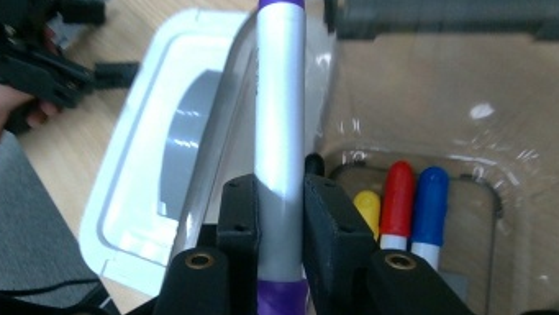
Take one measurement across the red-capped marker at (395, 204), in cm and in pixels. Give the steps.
Real size ≈ 1.7 cm
Edge pixels: (382, 204), (411, 206)
Size in pixels = √((411 − 382)² + (206 − 204)²) = 29 px
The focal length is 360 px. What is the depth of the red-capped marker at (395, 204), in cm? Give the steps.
Distance from the camera = focal length × real size / size in pixels = 360 × 1.7 / 29 = 21.1 cm
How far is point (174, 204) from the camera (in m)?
0.261
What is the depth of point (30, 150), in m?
0.354
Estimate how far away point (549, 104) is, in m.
0.218
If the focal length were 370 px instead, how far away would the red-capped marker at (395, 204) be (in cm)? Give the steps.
Distance from the camera = focal length × real size / size in pixels = 370 × 1.7 / 29 = 21.7 cm
